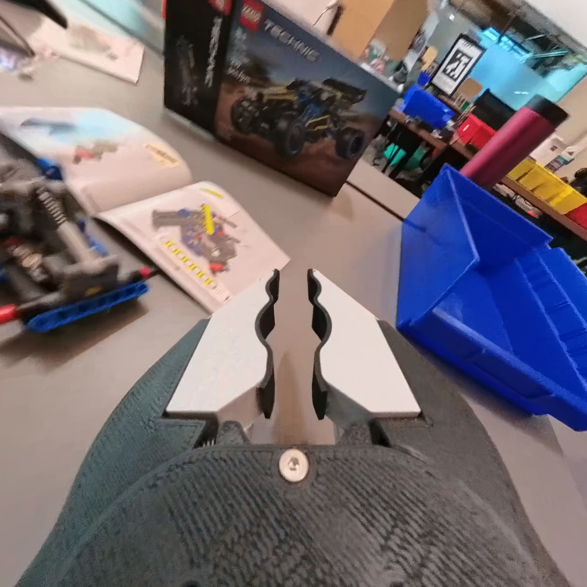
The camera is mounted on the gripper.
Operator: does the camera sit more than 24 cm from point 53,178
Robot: no
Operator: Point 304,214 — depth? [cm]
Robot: 32.0 cm
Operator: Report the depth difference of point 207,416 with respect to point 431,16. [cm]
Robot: -103.5 cm
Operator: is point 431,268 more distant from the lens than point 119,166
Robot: yes
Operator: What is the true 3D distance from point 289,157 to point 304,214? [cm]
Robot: 8.9 cm
